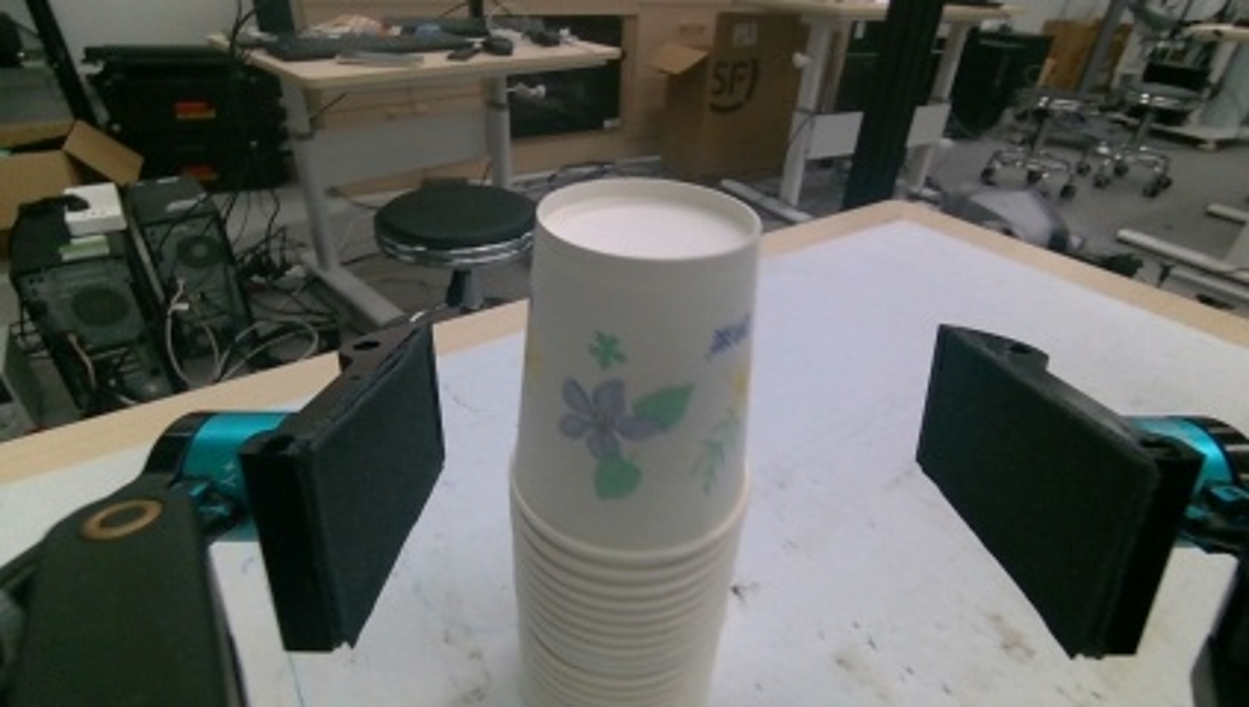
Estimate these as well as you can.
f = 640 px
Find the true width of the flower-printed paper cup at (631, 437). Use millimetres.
55 millimetres, roughly.
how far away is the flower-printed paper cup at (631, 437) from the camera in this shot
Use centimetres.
About 15 centimetres from the camera.
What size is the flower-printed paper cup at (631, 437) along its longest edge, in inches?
My estimate is 4 inches.
